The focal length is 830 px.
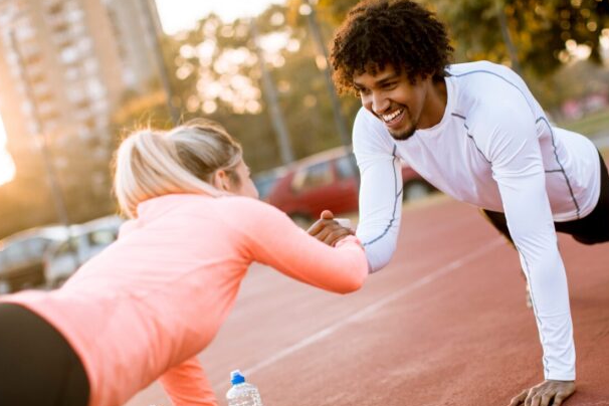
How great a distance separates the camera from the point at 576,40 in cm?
1953

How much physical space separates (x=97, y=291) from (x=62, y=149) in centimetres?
6475

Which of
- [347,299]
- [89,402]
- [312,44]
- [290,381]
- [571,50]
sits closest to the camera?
[89,402]

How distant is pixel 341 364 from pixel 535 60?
1646cm

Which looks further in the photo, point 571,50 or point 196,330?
point 571,50

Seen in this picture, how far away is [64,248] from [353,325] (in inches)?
619

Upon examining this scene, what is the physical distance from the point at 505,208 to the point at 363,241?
0.74m

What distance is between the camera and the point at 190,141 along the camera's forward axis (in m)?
3.10

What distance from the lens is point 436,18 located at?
4181 mm

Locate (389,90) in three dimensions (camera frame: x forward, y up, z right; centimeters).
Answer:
(392, 53, 40)

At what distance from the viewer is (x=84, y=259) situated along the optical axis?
2204cm

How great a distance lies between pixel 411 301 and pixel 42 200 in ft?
188

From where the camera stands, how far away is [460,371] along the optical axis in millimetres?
5260

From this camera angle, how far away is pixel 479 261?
32.0 ft

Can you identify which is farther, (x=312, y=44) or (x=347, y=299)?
(x=312, y=44)

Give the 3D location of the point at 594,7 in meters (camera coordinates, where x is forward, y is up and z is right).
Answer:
(18.11, 4.26, 6.32)

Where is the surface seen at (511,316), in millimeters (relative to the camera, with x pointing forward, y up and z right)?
(6410, -878, 1604)

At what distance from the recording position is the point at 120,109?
68079 millimetres

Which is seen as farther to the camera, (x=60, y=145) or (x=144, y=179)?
(x=60, y=145)

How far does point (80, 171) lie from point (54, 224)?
458 centimetres

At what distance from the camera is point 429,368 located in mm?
5591

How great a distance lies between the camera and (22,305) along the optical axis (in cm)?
241

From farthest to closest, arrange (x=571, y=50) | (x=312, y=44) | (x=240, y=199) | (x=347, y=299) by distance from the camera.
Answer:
(x=312, y=44)
(x=571, y=50)
(x=347, y=299)
(x=240, y=199)
